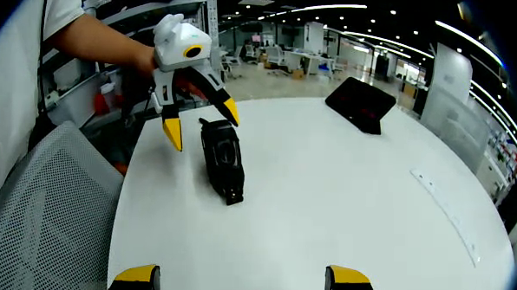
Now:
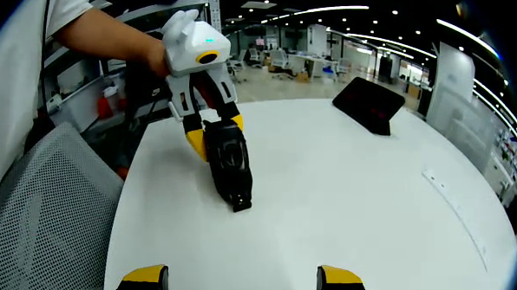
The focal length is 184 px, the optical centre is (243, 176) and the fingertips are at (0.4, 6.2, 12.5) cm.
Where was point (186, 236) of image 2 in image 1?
[183, 230]
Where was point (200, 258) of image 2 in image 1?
[196, 251]
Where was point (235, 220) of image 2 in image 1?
[228, 214]
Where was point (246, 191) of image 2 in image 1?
[238, 186]
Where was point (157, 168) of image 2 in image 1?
[155, 165]
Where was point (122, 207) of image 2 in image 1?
[122, 203]
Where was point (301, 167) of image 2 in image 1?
[292, 165]
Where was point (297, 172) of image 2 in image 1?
[289, 170]
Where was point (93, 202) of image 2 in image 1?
[94, 197]
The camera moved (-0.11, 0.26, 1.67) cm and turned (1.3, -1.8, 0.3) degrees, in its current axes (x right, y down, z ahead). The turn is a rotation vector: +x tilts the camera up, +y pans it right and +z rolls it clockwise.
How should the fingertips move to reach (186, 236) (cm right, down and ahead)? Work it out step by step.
In image 1: (183, 230)
Lens distortion: small
Corrected for the turn = (183, 230) rotated by (-1.3, 1.8, -0.3) degrees = (189, 234)
Shift in x = 189 − 186 = 3 px, too small to triangulate
Estimated depth ≈ 19.7 cm
Right of the camera ≈ -6.5 cm
Down from the camera ≈ 7.0 cm
From the fingertips = (right, down, depth) − fingertips = (-6.5, 7.0, 19.7) − (0.4, 6.2, 12.5) = (-6.9, 0.8, 7.2) cm
Between the fingers? no
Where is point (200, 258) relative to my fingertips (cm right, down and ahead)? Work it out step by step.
In image 1: (196, 251)
Lens distortion: small
Corrected for the turn = (196, 251) rotated by (-1.3, 1.8, -0.3) degrees = (202, 256)
Shift in x = 202 − 200 = 2 px, too small to triangulate
Estimated depth ≈ 17.7 cm
Right of the camera ≈ -4.5 cm
Down from the camera ≈ 8.7 cm
From the fingertips = (right, down, depth) − fingertips = (-4.5, 8.7, 17.7) − (0.4, 6.2, 12.5) = (-4.9, 2.5, 5.2) cm
Between the fingers? no
